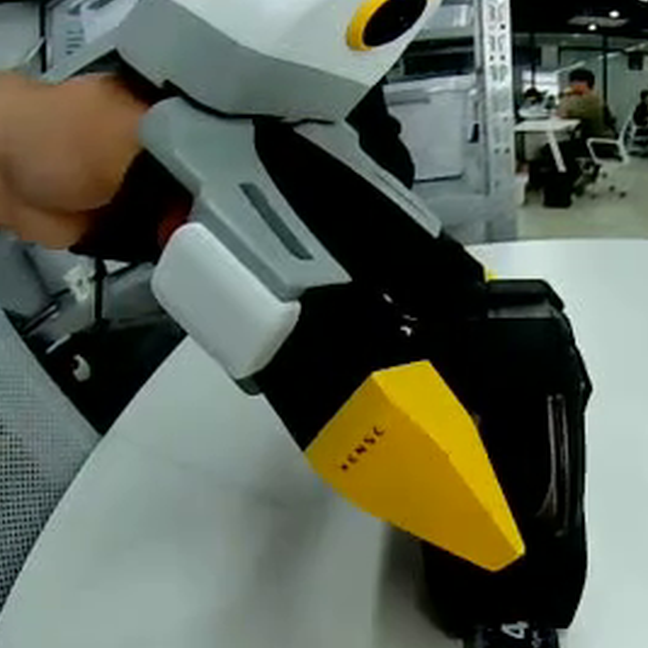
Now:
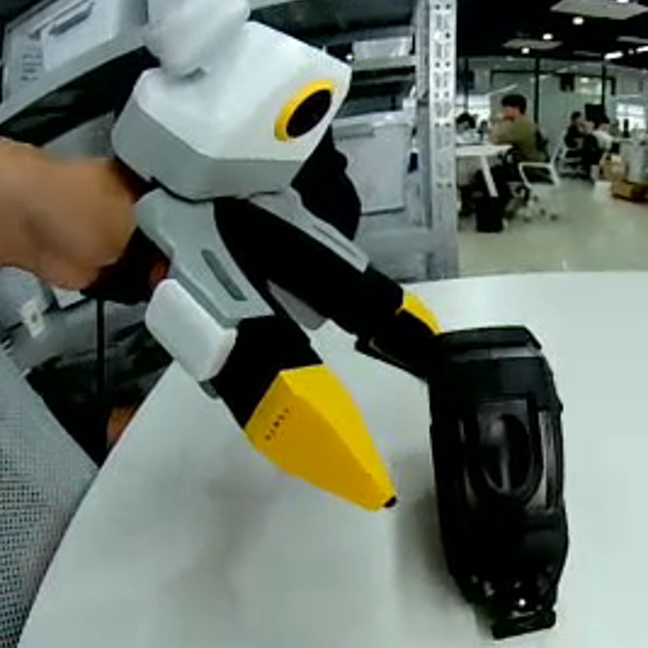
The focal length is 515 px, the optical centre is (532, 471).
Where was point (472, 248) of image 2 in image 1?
[537, 222]
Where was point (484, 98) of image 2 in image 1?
[552, 75]
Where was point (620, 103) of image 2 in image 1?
out of view
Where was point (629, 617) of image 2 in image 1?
out of view
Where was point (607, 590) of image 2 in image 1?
[624, 624]
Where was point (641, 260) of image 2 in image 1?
out of view
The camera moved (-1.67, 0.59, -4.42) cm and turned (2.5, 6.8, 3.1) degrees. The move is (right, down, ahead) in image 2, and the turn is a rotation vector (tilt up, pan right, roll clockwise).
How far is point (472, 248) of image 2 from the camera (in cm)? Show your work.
In image 1: (537, 222)
Lens distortion: too large to triangulate
Estimated depth ≈ 321.1 cm
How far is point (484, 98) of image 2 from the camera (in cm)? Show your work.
In image 1: (552, 75)
Lens distortion: too large to triangulate
Estimated depth ≈ 433.4 cm
